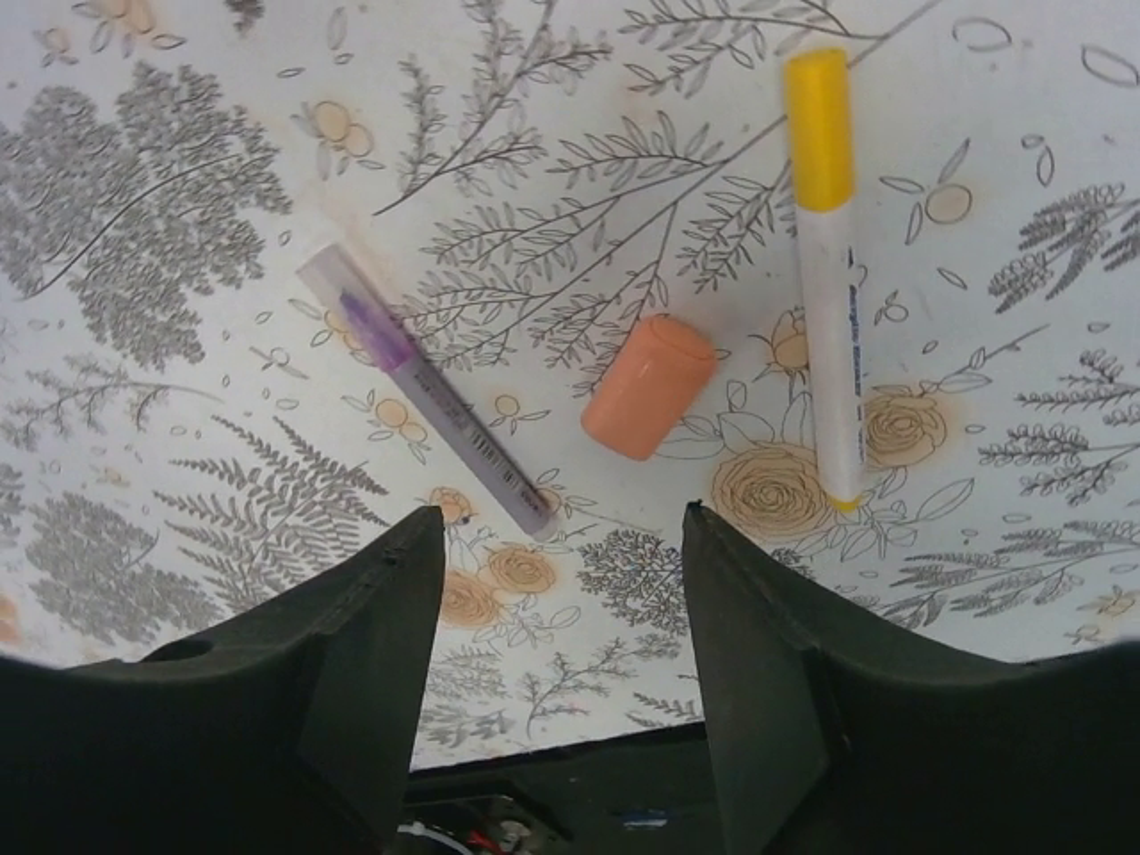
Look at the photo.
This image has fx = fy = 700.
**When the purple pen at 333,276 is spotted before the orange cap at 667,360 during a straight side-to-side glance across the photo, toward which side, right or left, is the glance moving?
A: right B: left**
A

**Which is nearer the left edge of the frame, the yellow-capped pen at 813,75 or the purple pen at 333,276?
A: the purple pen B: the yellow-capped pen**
A

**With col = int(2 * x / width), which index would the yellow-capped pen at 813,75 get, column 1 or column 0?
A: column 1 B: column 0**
A

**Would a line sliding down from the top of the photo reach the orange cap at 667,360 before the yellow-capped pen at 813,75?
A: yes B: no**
B

